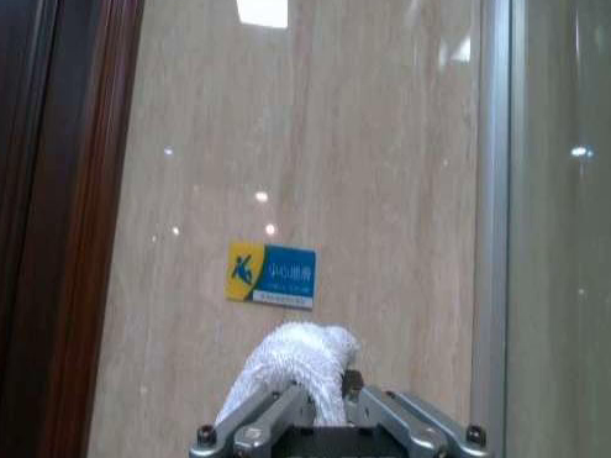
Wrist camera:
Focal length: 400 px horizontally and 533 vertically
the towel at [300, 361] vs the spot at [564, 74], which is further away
spot at [564, 74]
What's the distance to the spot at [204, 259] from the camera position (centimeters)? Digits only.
55.4
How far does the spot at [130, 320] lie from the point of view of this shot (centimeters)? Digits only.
53.8
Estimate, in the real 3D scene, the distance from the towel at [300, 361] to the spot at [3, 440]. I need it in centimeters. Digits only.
64.9
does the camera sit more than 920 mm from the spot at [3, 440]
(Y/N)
N
